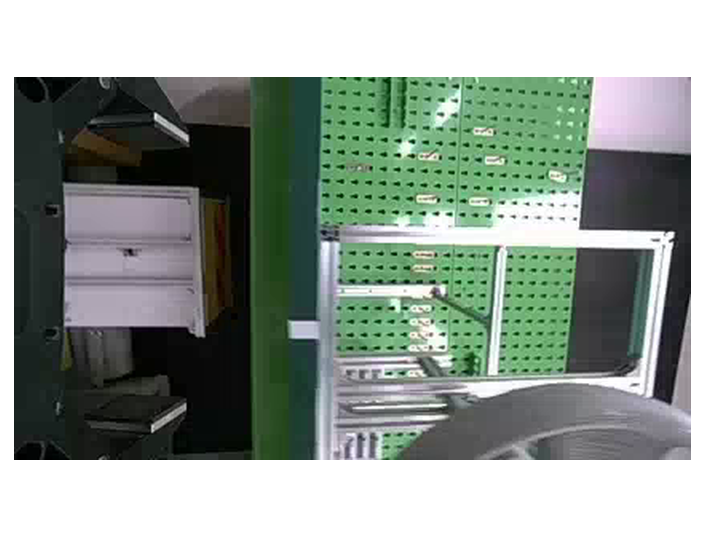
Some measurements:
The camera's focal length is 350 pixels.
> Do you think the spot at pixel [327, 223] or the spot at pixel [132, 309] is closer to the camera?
The spot at pixel [132, 309].
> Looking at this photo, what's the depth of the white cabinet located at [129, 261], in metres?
0.82 meters.
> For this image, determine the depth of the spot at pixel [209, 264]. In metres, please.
0.89 meters.
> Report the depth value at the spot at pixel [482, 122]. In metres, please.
1.23 meters.
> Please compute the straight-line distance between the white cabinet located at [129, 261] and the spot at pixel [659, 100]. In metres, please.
1.99 meters.
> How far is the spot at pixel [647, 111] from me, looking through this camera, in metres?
1.39 meters.
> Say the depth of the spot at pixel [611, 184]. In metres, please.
1.37 meters.
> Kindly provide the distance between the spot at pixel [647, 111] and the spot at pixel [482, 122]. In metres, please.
0.75 meters.
